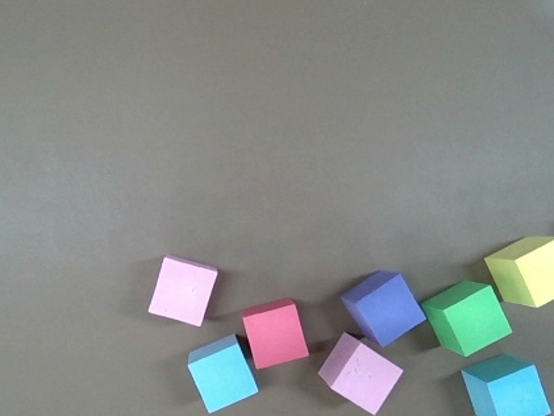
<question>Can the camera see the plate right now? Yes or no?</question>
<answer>no</answer>
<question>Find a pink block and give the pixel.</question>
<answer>(361, 373)</answer>
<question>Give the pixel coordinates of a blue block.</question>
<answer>(223, 375)</answer>
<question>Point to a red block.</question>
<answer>(273, 333)</answer>
